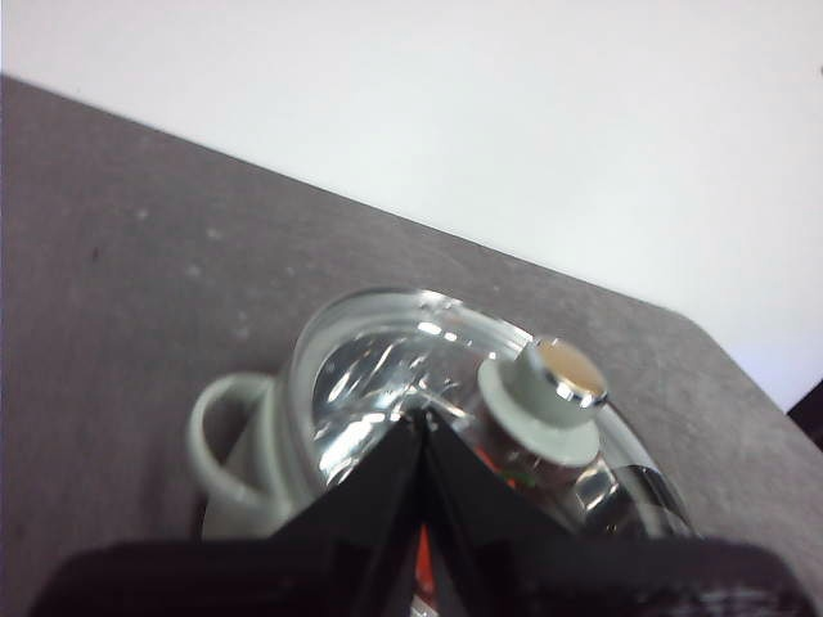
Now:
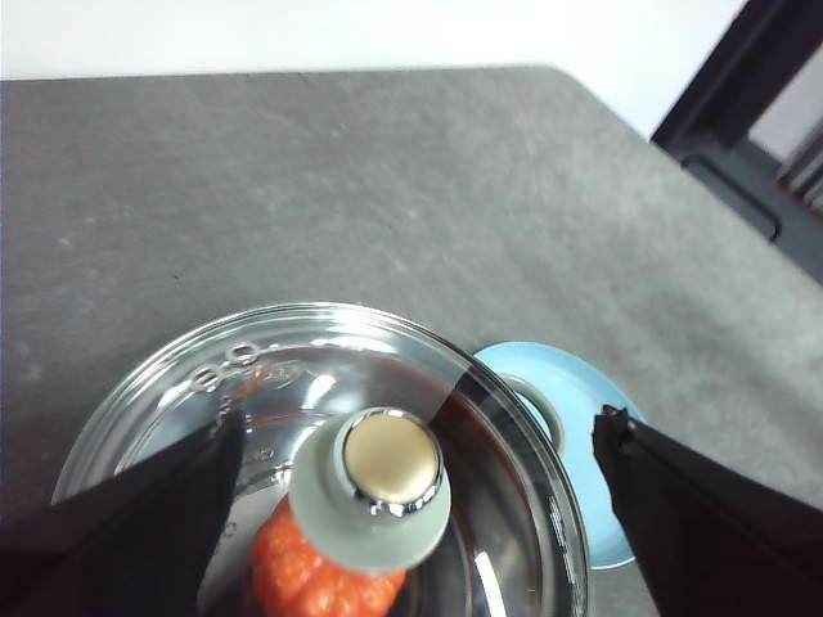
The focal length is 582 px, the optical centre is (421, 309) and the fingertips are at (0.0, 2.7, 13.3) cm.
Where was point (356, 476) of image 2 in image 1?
[547, 365]
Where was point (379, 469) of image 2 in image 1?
[565, 370]
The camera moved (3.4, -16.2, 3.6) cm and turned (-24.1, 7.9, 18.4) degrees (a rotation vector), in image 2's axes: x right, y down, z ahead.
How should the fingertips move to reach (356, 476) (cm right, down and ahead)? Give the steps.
Same point in image 1: (547, 365)
Lens distortion: small
Without the rotation = (547, 365) rotated by (24.1, -7.9, -18.4) degrees = (441, 86)
Parallax in y = 86 - 476 = -390 px
Pixels from centre = 86 - 309 = -223 px
Depth = (focal length * move down - pixels from centre * move ahead) / parallax = (582 * (-16.2) - (-223) * 3.6) / (-390) = (-9428.4 - (-802.8)) / (-390) = -8625.6 / (-390) = 22.1 cm
Right of the camera = (x - centre x) * depth / focal length = (356 - 421) * 22.1 / 582 = -2.5 cm
Down from the camera = (y - centre y) * depth / focal length = (476 - 309) * 22.1 / 582 = 6.3 cm
From the fingertips = (right, down, depth) - fingertips = (-2.5, 6.3, 22.1) - (0.0, 2.7, 13.3) = (-2.5, 3.6, 8.8) cm
Between the fingers? no
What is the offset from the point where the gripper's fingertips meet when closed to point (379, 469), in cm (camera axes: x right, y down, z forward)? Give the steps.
Same point in image 1: (565, 370)
Lens distortion: small
Without the rotation = (565, 370) rotated by (24.1, -7.9, -18.4) degrees = (460, 86)
Parallax in y = 86 - 469 = -383 px
Pixels from centre = 86 - 309 = -223 px
Depth = (focal length * move down - pixels from centre * move ahead) / parallax = (582 * (-16.2) - (-223) * 3.6) / (-383) = (-9428.4 - (-802.8)) / (-383) = -8625.6 / (-383) = 22.5 cm
Right of the camera = (x - centre x) * depth / focal length = (379 - 421) * 22.5 / 582 = -1.6 cm
Down from the camera = (y - centre y) * depth / focal length = (469 - 309) * 22.5 / 582 = 6.2 cm
From the fingertips = (right, down, depth) - fingertips = (-1.6, 6.2, 22.5) - (0.0, 2.7, 13.3) = (-1.6, 3.5, 9.2) cm
Between the fingers? no
